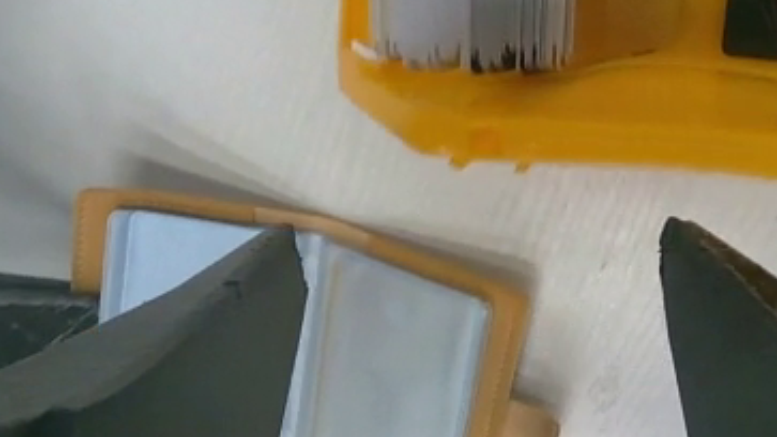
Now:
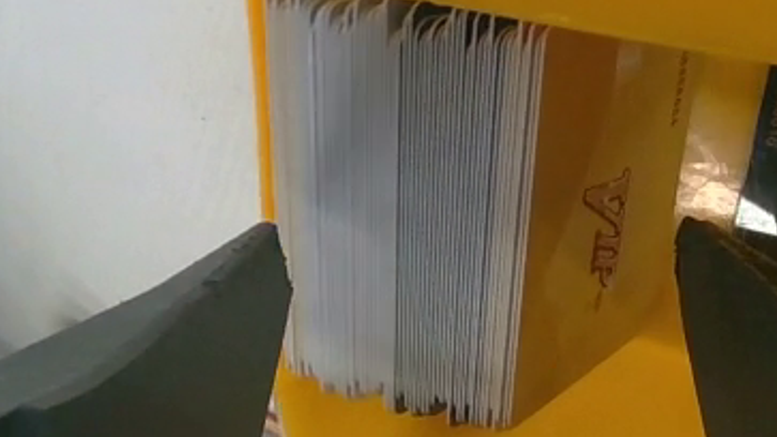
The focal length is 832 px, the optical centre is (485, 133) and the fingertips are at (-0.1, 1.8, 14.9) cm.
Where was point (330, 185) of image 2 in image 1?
out of view
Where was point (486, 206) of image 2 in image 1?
out of view
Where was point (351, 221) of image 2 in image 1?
out of view
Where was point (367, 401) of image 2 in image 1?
[446, 69]
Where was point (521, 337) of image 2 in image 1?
out of view
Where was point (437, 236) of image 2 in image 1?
out of view
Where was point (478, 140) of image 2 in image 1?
out of view
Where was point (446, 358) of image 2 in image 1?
[516, 1]
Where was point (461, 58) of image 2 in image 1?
out of view
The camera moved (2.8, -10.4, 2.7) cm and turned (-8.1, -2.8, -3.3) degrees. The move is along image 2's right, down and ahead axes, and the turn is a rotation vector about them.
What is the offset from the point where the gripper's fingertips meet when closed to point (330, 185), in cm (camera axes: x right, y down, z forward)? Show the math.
In image 1: out of view, so can't triangulate
Depth ≈ 16.0 cm
Right of the camera = (x − centre x) × depth ÷ focal length = (330 − 485) × 16.0 ÷ 832 = -3.0 cm
Down from the camera = (y − centre y) × depth ÷ focal length = (185 − 133) × 16.0 ÷ 832 = 1.0 cm
Offset = (right, down, depth) − fingertips = (-3.0, 1.0, 16.0) − (-0.1, 1.8, 14.9) = (-2.9, -0.8, 1.1) cm
Would closing now pinch that exact spot? maybe
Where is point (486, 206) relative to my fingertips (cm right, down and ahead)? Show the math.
In image 1: out of view, so can't triangulate
Depth ≈ 15.1 cm
Right of the camera = (x − centre x) × depth ÷ focal length = (486 − 485) × 15.1 ÷ 832 = 0.0 cm
Down from the camera = (y − centre y) × depth ÷ focal length = (206 − 133) × 15.1 ÷ 832 = 1.3 cm
Offset = (right, down, depth) − fingertips = (0.0, 1.3, 15.1) − (-0.1, 1.8, 14.9) = (0.1, -0.5, 0.2) cm
Would closing now pinch that exact spot? yes
